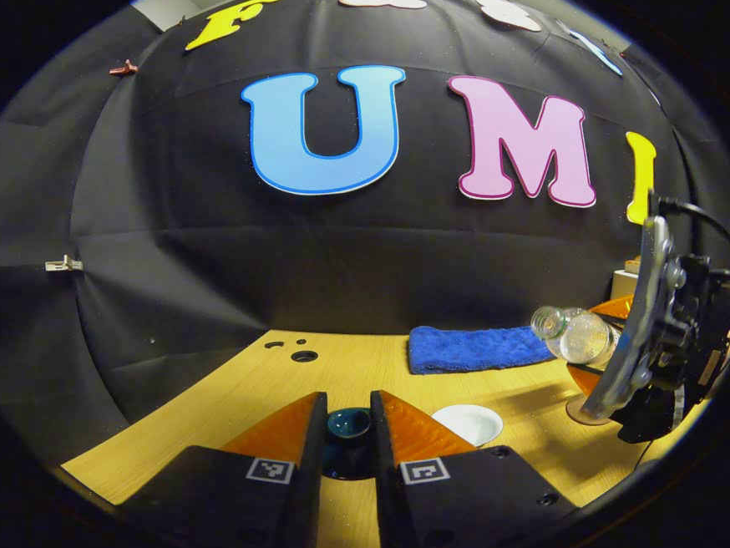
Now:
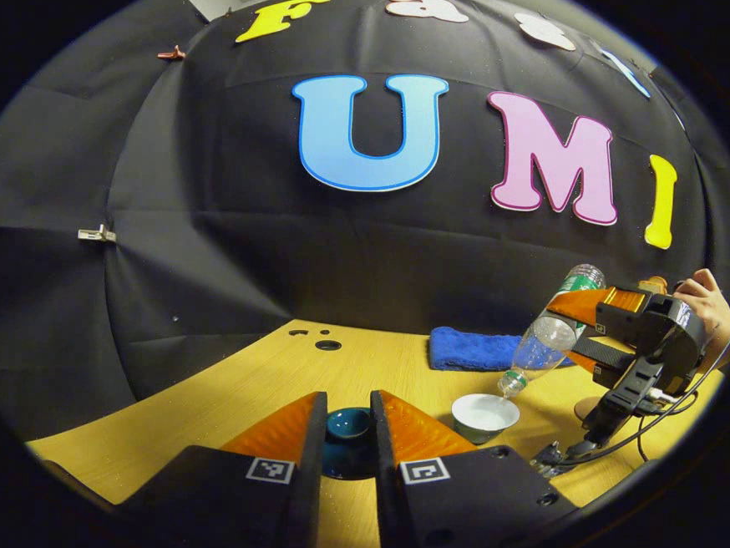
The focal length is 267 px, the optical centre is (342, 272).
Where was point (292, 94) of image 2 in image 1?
[241, 98]
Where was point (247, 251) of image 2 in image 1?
[213, 266]
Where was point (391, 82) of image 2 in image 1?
[343, 75]
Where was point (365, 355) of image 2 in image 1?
[343, 363]
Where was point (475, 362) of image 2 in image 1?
[457, 364]
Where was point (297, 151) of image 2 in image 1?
[250, 158]
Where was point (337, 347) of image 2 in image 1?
[314, 357]
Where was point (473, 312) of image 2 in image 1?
[452, 308]
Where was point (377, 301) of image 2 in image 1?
[351, 305]
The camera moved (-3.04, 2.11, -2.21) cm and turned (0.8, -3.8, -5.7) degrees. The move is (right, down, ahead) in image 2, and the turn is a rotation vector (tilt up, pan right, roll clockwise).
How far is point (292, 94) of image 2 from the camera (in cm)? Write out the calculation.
Match in image 1: (241, 98)
Lens distortion: too large to triangulate
Depth ≈ 47.1 cm
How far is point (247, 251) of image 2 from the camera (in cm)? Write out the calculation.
Match in image 1: (213, 266)
Lens distortion: too large to triangulate
Depth ≈ 60.7 cm
